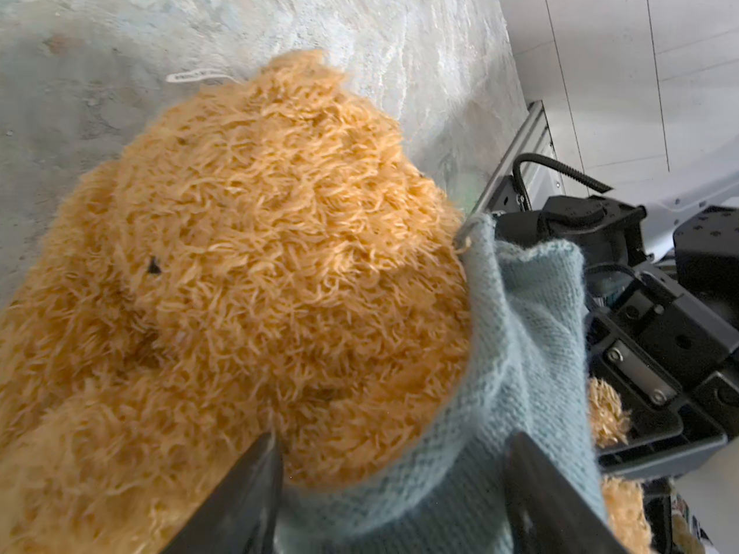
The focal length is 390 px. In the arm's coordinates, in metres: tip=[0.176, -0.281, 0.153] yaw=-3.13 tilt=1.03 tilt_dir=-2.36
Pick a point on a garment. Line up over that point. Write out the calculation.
Garment: at (432, 504)
Where the gripper would land: (387, 453)
Offset right in the image ≈ -0.004 m
Offset up in the image ≈ -0.005 m
Image right, in the arm's axes = (cos(yaw), sin(yaw)) = (cos(-3.13), sin(-3.13)) = (-1.000, -0.012)
Image up, in the arm's axes = (-sin(yaw), cos(yaw)) = (0.012, -1.000)
Move = offset right × image right + offset up × image up = -0.004 × (-1.000, -0.012) + (-0.005) × (0.012, -1.000) = (0.004, 0.005) m
New position = tip + move = (0.176, -0.281) + (0.004, 0.005) = (0.180, -0.276) m
Length of the move = √(0.004² + 0.005²) = 0.006 m
Lined up before moving (within 0.02 m)? 0.006 < 0.02, so yes
